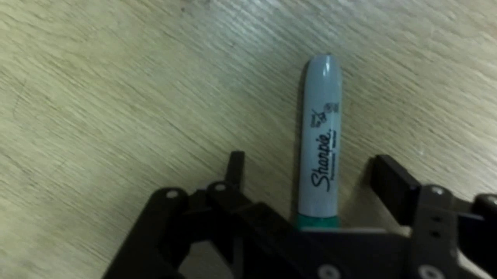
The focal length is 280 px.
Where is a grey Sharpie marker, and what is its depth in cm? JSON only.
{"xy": [320, 135], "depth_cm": 15.1}
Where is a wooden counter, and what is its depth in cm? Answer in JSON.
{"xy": [116, 96], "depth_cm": 16.2}
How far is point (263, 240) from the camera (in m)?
0.08
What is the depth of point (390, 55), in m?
0.16
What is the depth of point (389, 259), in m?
0.08
